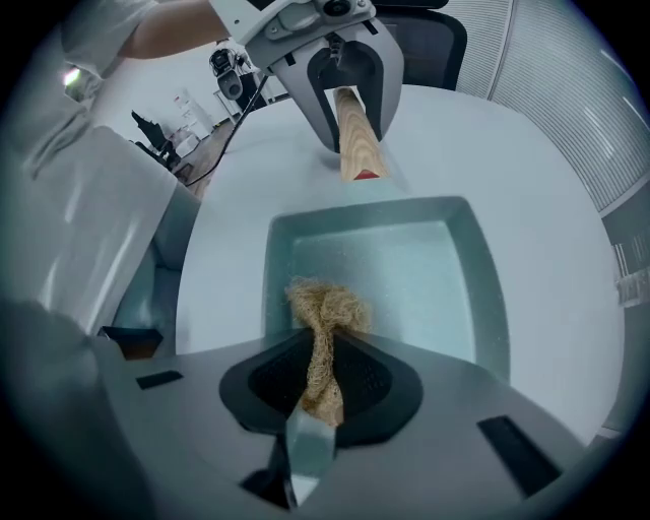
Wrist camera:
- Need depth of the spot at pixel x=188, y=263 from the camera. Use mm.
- 176 mm
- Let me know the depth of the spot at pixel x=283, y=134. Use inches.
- 9 in
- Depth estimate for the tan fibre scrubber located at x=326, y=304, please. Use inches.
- 4 in
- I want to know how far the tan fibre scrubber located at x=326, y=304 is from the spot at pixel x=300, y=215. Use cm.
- 7 cm
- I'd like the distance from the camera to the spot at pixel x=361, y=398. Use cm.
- 7 cm
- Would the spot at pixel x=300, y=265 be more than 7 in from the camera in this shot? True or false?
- false
